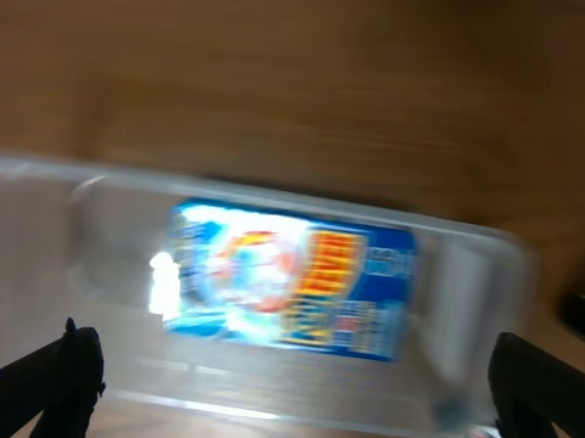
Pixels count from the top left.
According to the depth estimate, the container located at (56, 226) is 32.0cm from the camera.
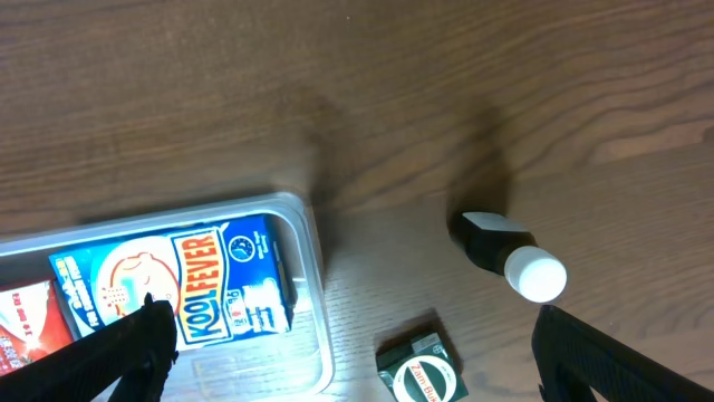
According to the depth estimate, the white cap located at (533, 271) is 21.0cm from the camera.
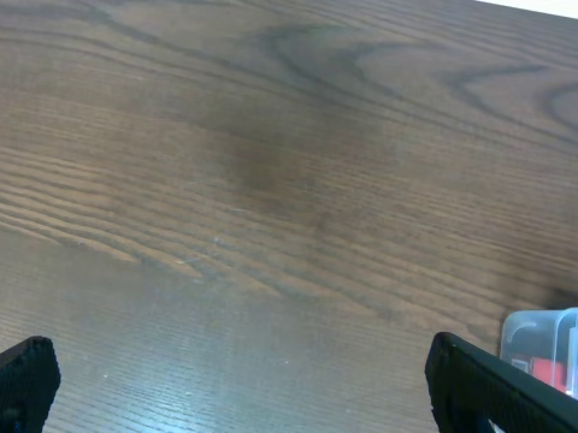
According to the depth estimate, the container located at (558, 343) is 29.7cm from the camera.
